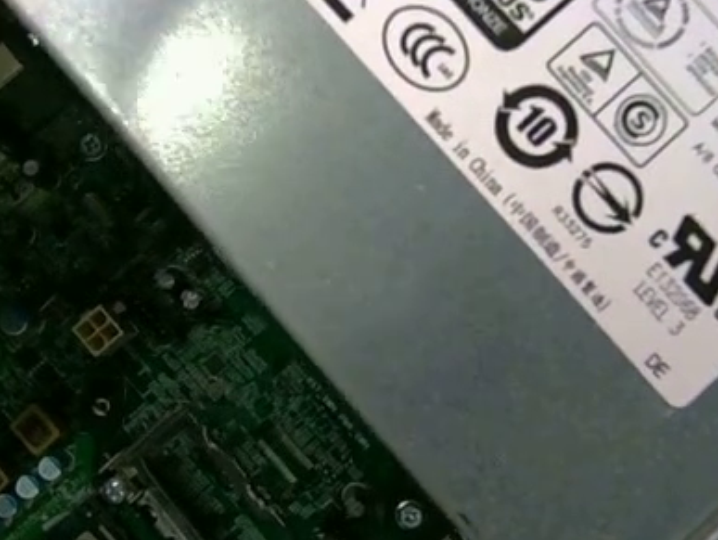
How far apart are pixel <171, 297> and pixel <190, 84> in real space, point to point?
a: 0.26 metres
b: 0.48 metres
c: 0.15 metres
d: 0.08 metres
c
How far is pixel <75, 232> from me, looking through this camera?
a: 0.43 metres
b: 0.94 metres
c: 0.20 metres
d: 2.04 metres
c
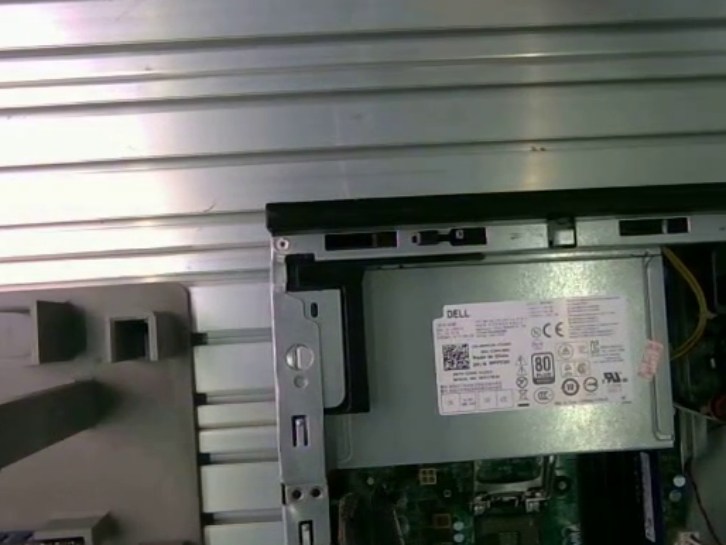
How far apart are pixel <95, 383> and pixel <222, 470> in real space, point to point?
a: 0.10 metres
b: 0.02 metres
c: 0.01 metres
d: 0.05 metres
a
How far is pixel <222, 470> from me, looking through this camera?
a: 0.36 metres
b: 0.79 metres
a
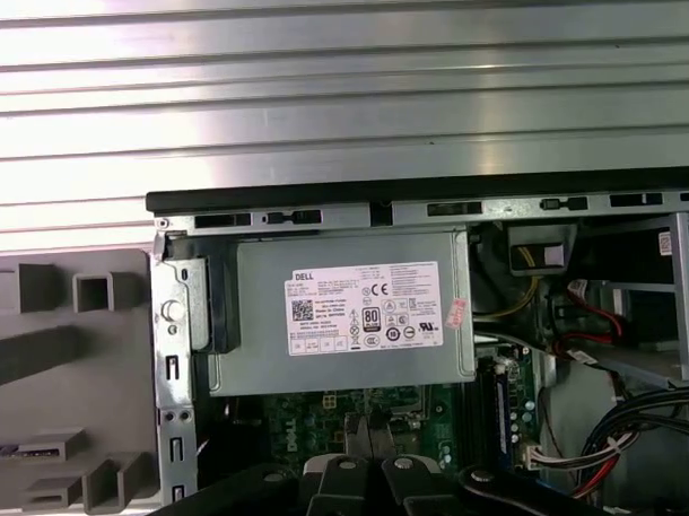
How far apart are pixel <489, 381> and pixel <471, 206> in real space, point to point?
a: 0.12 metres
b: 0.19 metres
b
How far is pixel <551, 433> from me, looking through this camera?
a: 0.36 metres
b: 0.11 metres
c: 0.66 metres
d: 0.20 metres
a
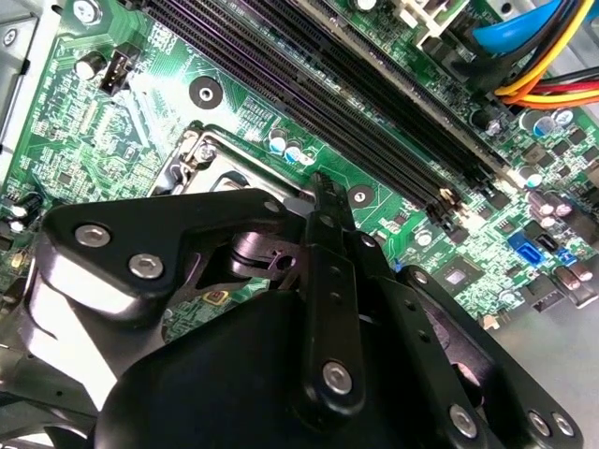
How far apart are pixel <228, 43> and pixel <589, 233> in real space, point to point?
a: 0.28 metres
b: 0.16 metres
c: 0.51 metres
b
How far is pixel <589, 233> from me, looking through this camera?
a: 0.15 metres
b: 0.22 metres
a
